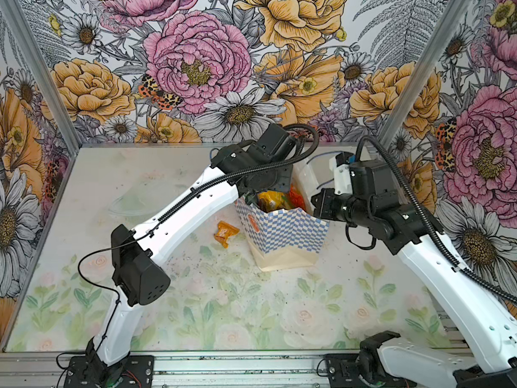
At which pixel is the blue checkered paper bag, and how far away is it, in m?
(286, 239), 0.831 m
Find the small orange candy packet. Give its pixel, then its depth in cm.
(225, 230), 97.9 cm
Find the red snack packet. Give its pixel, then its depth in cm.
(296, 198), 91.8 cm
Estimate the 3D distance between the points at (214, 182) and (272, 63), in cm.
64.4
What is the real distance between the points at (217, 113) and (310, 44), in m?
0.378
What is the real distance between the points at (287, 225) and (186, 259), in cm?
33.1
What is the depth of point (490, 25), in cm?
79.3
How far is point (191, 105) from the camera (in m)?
1.128
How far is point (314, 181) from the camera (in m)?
0.769
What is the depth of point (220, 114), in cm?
116.3
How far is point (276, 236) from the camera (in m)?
0.802
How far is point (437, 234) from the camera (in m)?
0.490
